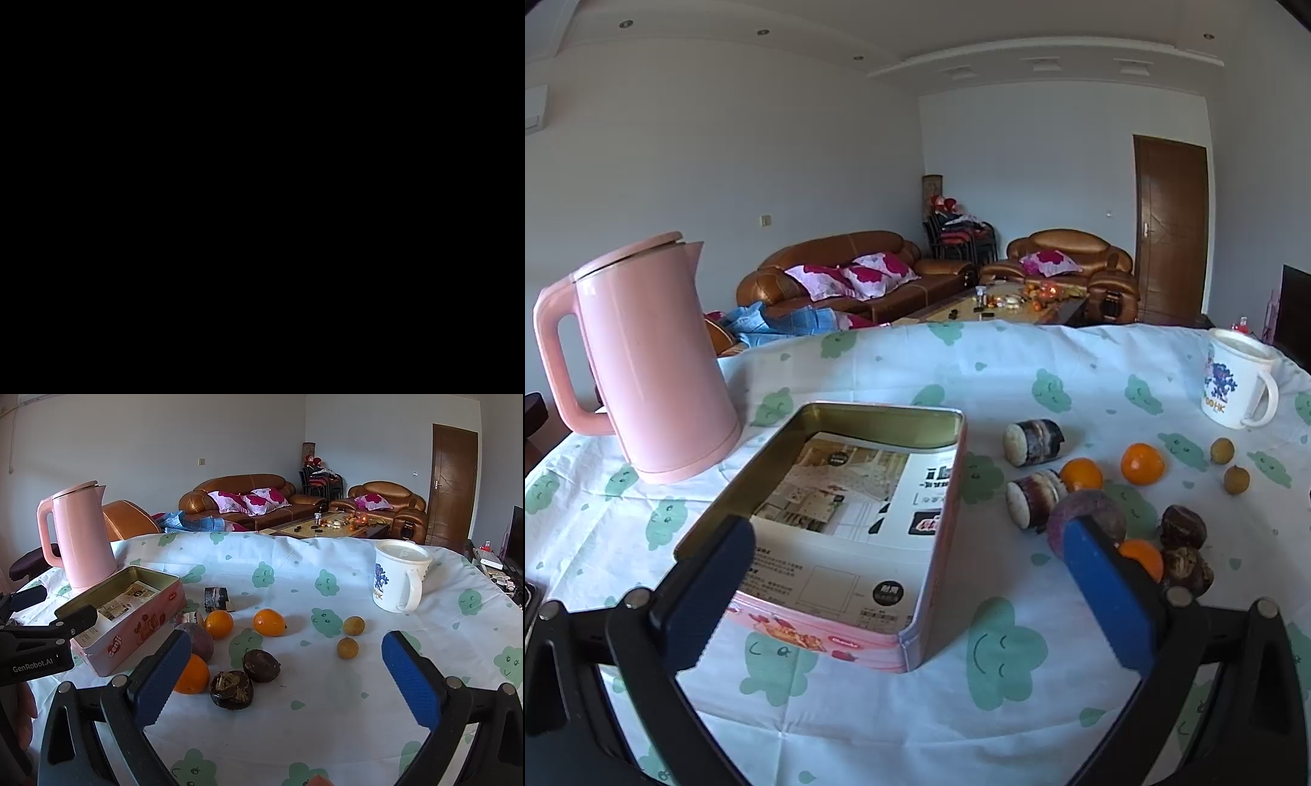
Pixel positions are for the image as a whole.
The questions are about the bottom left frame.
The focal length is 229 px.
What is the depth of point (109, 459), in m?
1.710
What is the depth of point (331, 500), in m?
3.886
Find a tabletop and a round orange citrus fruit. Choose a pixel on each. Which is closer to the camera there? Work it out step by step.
Tabletop: pixel (321, 738), depth ≈ 15.9 cm
Round orange citrus fruit: pixel (269, 622), depth ≈ 28.2 cm
Depths: 15.9 < 28.2
Closer to the camera: tabletop
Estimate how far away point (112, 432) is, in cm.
161.2
